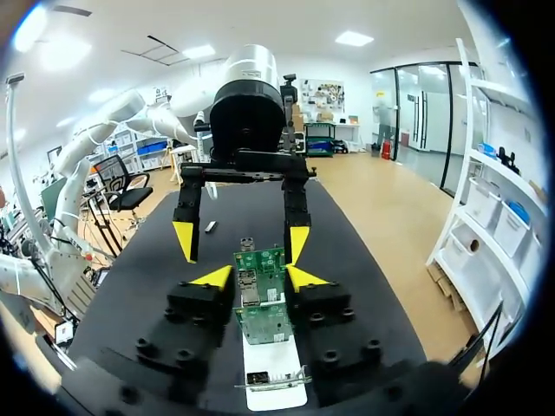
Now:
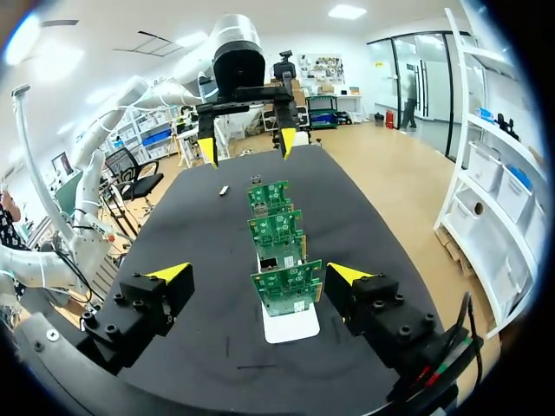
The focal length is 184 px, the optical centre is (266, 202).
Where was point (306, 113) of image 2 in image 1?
[303, 140]
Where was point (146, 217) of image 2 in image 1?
[131, 231]
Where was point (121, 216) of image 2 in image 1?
[106, 226]
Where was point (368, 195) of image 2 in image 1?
[361, 229]
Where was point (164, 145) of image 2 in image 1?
[158, 156]
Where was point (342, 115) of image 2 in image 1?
[339, 144]
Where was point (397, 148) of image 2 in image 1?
[392, 180]
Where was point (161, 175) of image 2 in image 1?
[151, 189]
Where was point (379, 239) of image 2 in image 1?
[379, 301]
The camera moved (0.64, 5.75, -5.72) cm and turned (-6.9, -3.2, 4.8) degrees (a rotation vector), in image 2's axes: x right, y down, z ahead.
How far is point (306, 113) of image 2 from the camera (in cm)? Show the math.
Match in image 1: (303, 140)
Lens distortion: too large to triangulate
Depth ≈ 335.7 cm
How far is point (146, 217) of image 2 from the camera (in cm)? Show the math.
Match in image 1: (131, 231)
Lens distortion: too large to triangulate
Depth ≈ 195.4 cm
